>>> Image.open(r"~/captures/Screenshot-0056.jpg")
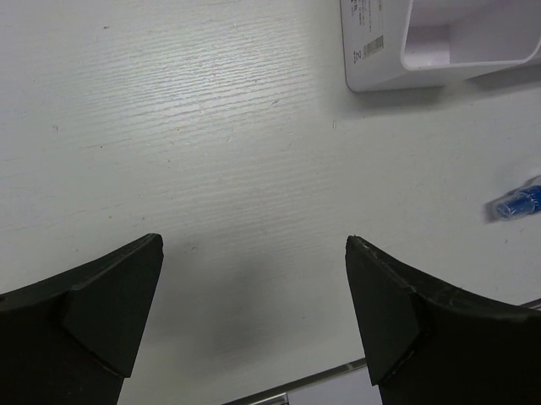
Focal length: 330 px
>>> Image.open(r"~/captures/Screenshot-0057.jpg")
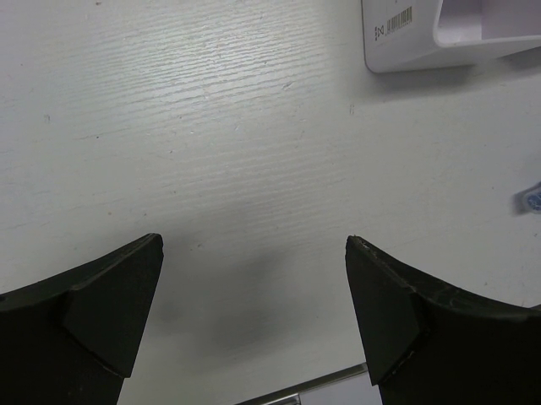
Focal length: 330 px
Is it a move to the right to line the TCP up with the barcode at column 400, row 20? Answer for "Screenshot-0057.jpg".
yes
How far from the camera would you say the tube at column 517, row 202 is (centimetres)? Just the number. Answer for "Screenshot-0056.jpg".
27.6
